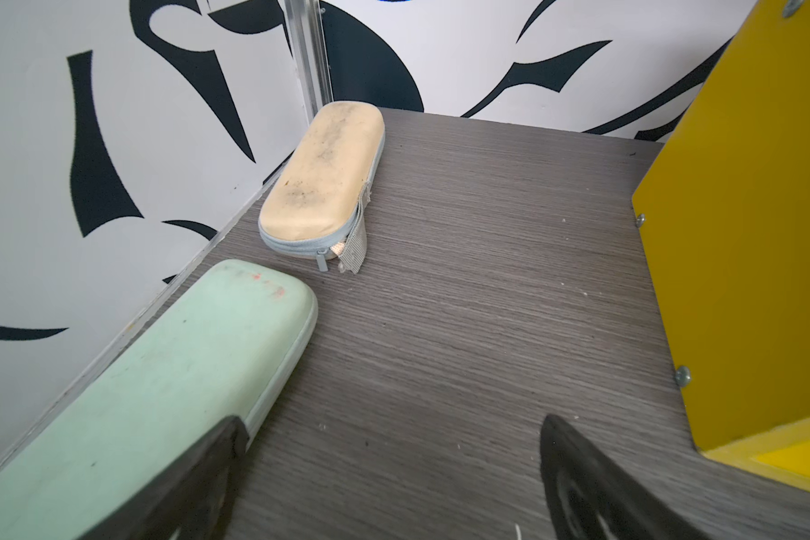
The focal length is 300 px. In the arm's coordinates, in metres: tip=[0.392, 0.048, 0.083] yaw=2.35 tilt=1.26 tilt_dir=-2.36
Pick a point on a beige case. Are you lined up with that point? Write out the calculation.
Beige case: at (312, 224)
Where the gripper would land, going straight down: (389, 490)
Offset right in the image ≈ -0.050 m
Offset up in the image ≈ 0.134 m
Image right, in the arm's axes = (cos(yaw), sin(yaw)) = (cos(2.35), sin(2.35)) = (-0.703, 0.711)
Image up, in the arm's axes = (-sin(yaw), cos(yaw)) = (-0.711, -0.703)
Move = offset right · image right + offset up · image up = -0.050 · (-0.703, 0.711) + 0.134 · (-0.711, -0.703) = (-0.060, -0.130) m
Target = tip + move = (0.392, 0.048) + (-0.060, -0.130) = (0.332, -0.082) m
Distance to move = √((-0.060)² + (-0.130)²) = 0.143 m
Lined up (within 0.02 m)? 0.143 ≥ 0.02, so no
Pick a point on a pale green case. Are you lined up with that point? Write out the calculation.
Pale green case: at (209, 366)
Where the gripper would land, going straight down: (389, 490)
Offset right in the image ≈ -0.083 m
Offset up in the image ≈ 0.038 m
Image right, in the arm's axes = (cos(yaw), sin(yaw)) = (cos(2.35), sin(2.35)) = (-0.703, 0.711)
Image up, in the arm's axes = (-sin(yaw), cos(yaw)) = (-0.711, -0.703)
Move = offset right · image right + offset up · image up = -0.083 · (-0.703, 0.711) + 0.038 · (-0.711, -0.703) = (0.031, -0.086) m
Target = tip + move = (0.392, 0.048) + (0.031, -0.086) = (0.423, -0.038) m
Distance to move = √(0.031² + (-0.086)²) = 0.091 m
Lined up (within 0.02 m)? 0.091 ≥ 0.02, so no
